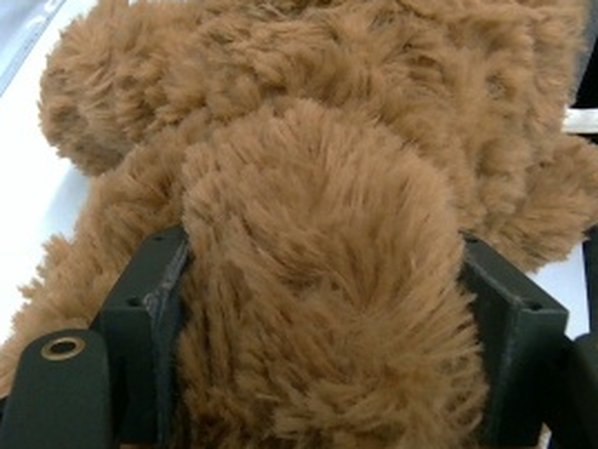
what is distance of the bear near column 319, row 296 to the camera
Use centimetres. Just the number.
7.8
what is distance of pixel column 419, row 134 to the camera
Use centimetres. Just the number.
10.1
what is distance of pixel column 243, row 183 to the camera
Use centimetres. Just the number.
8.6
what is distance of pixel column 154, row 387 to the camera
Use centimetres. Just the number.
6.9
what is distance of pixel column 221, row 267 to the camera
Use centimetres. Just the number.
8.1
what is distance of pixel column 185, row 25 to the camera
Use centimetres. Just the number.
13.5
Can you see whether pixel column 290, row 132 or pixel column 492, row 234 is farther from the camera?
pixel column 492, row 234
